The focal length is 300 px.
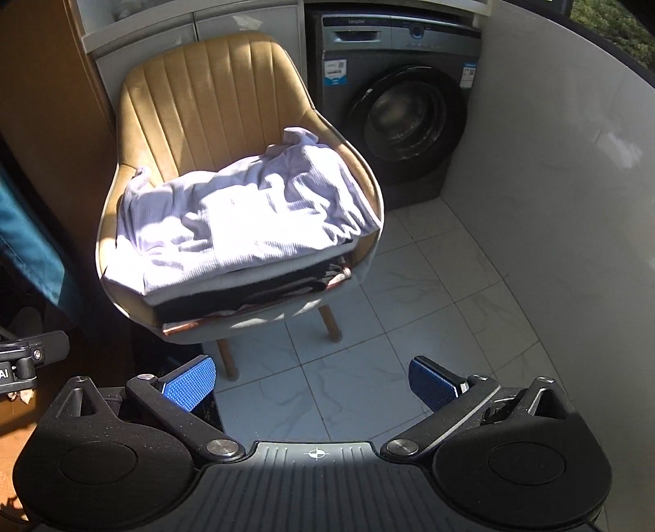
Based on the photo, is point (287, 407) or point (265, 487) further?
point (287, 407)

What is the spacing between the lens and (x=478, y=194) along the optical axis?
1.035 m

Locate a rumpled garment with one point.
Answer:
(245, 212)

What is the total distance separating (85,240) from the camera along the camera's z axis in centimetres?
78.5

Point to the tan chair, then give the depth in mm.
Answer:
(212, 93), 597 mm

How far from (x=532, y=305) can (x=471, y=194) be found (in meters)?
0.497

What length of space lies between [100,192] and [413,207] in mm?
1209

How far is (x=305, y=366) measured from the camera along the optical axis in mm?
988

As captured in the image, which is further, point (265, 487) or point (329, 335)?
point (329, 335)

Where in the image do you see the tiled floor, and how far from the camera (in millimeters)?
(429,327), 1023 millimeters

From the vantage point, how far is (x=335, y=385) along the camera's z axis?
0.952 metres

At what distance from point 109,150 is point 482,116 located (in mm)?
1156

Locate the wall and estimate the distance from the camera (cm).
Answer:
(553,163), 63.2 cm

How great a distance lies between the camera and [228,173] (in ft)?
1.996

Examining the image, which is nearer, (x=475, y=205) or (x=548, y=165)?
(x=548, y=165)

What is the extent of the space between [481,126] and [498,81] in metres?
0.202

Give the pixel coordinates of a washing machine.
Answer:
(401, 114)

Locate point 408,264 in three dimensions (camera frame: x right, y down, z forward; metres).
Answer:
(0.370, -0.107, 1.150)

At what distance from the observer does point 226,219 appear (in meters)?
0.514

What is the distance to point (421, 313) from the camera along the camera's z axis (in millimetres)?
1050

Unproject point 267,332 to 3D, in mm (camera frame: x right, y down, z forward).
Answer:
(-154, 138, 1050)

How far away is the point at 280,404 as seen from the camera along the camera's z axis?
0.931 metres

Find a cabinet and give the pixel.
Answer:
(201,27)
